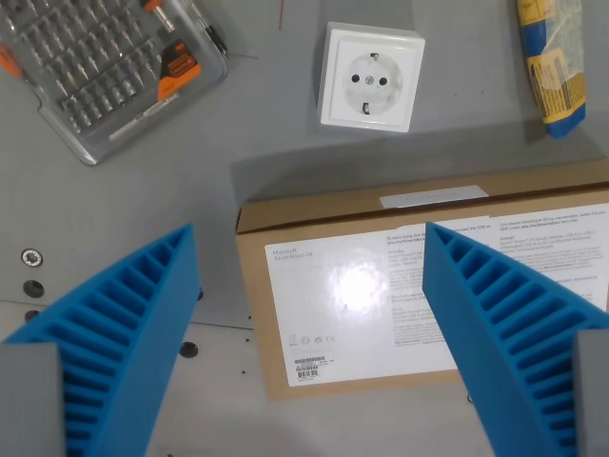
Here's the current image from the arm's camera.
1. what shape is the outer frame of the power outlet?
The outlet's frame is square.
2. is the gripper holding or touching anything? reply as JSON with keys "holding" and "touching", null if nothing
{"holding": null, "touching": null}
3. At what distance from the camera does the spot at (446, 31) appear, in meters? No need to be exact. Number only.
0.41
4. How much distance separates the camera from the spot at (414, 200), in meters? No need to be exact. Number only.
0.42
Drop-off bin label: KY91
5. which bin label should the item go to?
Bin KY91
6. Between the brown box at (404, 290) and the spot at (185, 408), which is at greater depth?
spot at (185, 408)
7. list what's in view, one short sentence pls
There's a bit set in a case, a white power outlet, a blue and yellow packet, a cardboard box with a white label, and blue gripper fingers over a grey surface.
